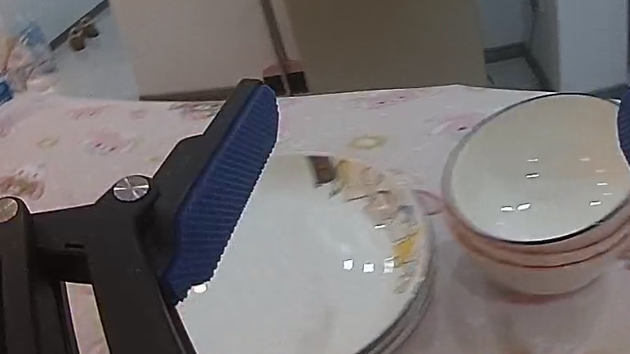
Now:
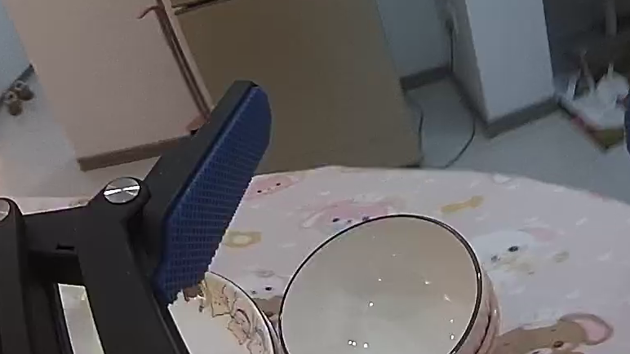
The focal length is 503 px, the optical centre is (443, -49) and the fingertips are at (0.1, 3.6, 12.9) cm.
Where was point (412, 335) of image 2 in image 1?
[565, 206]
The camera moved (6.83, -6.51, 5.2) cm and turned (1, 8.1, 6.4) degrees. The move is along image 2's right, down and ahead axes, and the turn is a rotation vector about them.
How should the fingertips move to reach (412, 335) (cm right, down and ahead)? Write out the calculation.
Same point in image 1: (565, 206)
Lens distortion: too large to triangulate
Depth ~ 21.5 cm
Right of the camera ~ -1.7 cm
Down from the camera ~ 21.0 cm
From the fingertips = (right, down, depth) - fingertips = (-1.7, 21.0, 21.5) - (0.1, 3.6, 12.9) = (-1.8, 17.4, 8.6) cm
Between the fingers? no
